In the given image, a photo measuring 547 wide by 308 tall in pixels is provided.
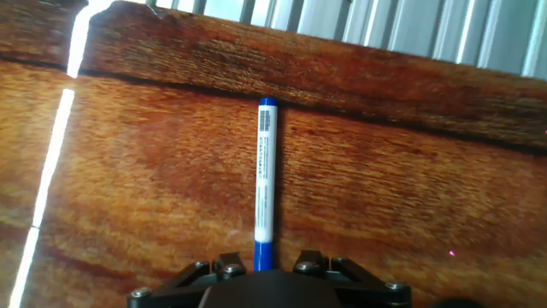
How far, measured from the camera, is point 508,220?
1.062ft

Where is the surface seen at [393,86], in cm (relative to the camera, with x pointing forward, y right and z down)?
(32.3, 9.8, -5.3)

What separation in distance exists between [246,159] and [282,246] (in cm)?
7.9

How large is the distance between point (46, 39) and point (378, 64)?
0.899 feet

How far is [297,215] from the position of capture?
32.3 cm

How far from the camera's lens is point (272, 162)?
31.0 centimetres

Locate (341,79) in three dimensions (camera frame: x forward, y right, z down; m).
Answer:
(0.322, 0.055, -0.059)

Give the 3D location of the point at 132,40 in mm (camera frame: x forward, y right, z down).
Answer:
(320, -118, -90)

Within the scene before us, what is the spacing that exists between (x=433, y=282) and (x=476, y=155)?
11.2 cm

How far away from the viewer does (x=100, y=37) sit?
319 millimetres

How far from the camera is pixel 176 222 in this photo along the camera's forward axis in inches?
12.66

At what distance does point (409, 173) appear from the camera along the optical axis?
32.3 cm

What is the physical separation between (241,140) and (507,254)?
0.241m

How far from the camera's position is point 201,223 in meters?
0.322

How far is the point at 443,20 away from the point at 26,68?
1.139ft

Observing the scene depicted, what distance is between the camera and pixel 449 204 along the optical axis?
1.062 feet

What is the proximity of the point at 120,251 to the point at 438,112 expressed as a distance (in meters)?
0.287

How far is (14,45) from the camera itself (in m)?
0.318
